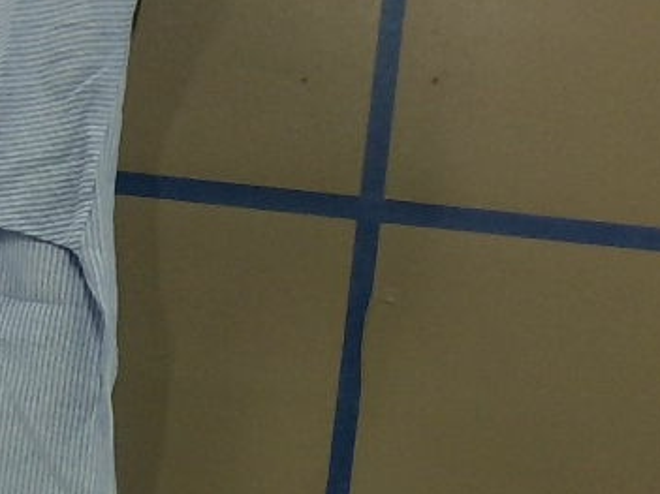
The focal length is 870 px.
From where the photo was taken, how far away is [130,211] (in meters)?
0.364

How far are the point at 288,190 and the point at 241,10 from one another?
0.079 m

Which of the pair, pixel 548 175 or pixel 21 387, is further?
pixel 548 175

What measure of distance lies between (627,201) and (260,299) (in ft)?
0.515

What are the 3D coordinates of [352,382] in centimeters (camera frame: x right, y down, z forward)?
(0.9, 5.7, 36.2)

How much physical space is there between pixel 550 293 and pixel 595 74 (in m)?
0.094

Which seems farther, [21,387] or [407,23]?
[407,23]

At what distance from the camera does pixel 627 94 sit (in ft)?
1.255

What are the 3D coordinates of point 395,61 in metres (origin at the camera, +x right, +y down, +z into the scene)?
(0.027, -0.078, 0.379)

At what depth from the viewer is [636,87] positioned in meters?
0.383

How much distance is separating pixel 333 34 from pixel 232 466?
187 mm

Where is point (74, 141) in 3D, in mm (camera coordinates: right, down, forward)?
(-104, -43, 350)

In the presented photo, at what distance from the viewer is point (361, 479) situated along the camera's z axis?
1.173 ft

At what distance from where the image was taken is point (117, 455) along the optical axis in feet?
1.154

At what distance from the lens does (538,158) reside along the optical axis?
0.377 metres

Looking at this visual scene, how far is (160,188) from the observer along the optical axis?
366 millimetres

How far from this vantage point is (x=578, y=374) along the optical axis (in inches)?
14.49

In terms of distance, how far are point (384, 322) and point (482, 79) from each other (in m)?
0.109

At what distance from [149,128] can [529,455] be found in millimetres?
209

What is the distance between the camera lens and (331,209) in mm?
370
